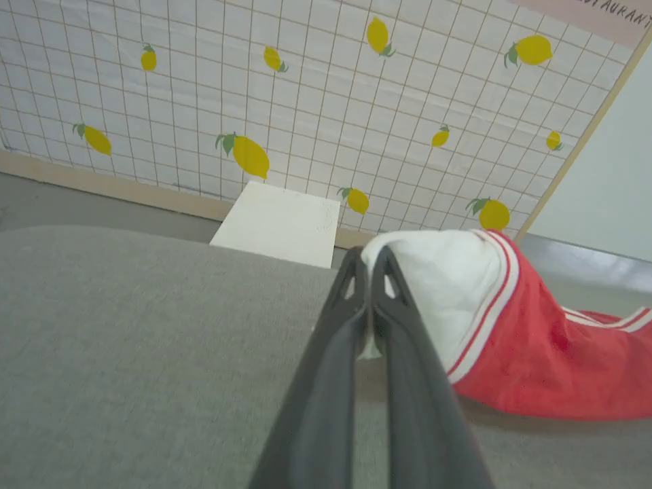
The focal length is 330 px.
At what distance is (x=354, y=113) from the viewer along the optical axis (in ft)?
2.138

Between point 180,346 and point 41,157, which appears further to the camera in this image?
point 41,157

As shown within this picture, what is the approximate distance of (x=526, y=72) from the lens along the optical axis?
57.0 centimetres

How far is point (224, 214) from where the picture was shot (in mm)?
848

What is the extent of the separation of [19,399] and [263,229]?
50.1 centimetres

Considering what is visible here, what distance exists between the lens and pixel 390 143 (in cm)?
68.4

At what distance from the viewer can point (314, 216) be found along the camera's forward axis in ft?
2.390

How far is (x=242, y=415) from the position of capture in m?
0.190

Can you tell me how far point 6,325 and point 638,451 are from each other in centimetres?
42.3

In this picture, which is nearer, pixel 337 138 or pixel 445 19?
pixel 445 19

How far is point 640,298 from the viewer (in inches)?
38.70

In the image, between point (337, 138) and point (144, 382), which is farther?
point (337, 138)

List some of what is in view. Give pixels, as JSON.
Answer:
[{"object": "white sleeve", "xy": [445, 284]}]

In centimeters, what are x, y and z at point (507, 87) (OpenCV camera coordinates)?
(34.6, -30.1, 58.9)

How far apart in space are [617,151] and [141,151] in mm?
1189

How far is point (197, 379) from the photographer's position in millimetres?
202

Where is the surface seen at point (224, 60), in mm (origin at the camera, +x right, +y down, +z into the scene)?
(-188, -343, 616)

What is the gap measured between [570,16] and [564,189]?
519mm
